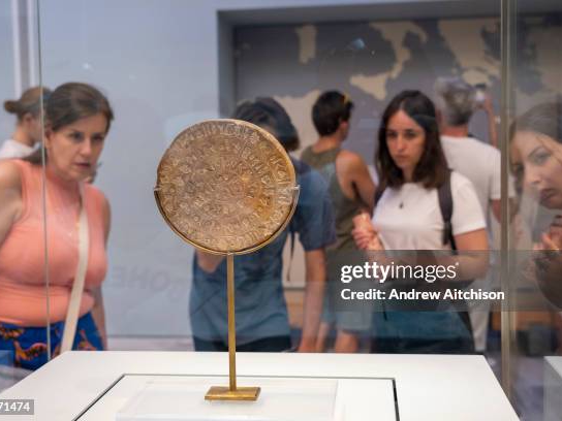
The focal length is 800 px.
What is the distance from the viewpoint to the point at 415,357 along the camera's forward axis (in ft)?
8.28

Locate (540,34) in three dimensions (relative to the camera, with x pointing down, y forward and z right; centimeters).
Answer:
(-60, 273, 88)

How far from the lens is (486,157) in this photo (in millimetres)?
2745

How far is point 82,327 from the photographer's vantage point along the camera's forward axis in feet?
9.66

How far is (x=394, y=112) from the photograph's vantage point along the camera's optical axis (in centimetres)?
278

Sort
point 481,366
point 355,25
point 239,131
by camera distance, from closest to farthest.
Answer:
point 239,131 → point 481,366 → point 355,25

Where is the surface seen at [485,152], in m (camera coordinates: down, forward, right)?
(-0.20, 2.74, 0.70)

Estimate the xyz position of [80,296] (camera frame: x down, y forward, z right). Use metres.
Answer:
(0.31, 2.92, -0.73)

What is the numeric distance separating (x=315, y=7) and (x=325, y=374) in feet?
4.27

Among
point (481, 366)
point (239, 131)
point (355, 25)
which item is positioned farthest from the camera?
point (355, 25)

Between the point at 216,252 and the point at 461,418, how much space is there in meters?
0.74

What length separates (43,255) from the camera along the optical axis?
114 inches

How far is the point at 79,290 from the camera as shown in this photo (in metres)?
2.92

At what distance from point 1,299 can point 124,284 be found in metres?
0.44

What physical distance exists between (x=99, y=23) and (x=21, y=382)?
1.33 m

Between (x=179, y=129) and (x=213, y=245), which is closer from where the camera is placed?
(x=213, y=245)

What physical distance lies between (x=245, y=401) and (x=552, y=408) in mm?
1244

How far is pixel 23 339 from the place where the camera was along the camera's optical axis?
9.40 feet

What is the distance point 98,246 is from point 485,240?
4.58 ft

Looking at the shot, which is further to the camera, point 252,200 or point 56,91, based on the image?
point 56,91

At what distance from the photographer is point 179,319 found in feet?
9.75

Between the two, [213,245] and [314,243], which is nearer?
[213,245]

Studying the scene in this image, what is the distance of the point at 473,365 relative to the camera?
2407 millimetres
